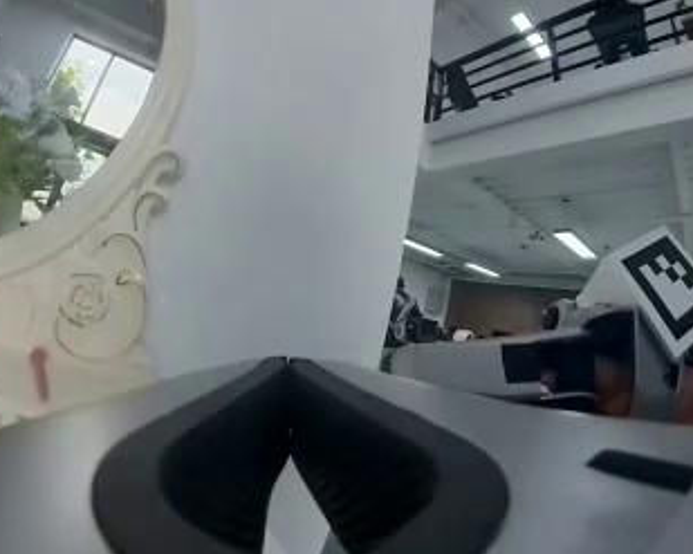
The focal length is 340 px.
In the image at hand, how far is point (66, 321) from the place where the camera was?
0.345 metres

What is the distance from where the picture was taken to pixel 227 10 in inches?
17.78

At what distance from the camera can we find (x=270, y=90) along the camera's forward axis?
52.7 cm

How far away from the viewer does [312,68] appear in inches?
22.68

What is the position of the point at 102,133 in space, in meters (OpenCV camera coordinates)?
(-0.331, -0.184, 0.355)

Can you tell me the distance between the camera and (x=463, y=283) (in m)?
6.781

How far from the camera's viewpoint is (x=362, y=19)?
64.3 centimetres

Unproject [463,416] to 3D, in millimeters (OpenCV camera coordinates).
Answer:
(29, 34, 84)

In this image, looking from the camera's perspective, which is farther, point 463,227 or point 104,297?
point 463,227

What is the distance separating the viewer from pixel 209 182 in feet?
1.595

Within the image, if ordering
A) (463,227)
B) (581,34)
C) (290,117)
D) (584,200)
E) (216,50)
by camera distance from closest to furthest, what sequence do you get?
(216,50)
(290,117)
(581,34)
(584,200)
(463,227)

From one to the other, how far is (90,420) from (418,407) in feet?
0.263

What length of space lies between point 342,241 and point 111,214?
0.413 meters

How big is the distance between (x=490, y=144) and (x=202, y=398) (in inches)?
120.36

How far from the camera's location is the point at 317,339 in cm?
64.1

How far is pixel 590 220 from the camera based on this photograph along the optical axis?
3.434 meters

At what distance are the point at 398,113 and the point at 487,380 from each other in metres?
0.713

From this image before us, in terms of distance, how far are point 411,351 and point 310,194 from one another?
0.477 metres

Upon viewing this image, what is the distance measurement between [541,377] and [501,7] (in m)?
5.938

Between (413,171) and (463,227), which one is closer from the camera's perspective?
(413,171)

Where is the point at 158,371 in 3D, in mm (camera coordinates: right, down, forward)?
(-277, 155, 471)

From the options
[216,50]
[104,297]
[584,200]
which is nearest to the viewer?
[104,297]

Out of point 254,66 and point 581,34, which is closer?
point 254,66
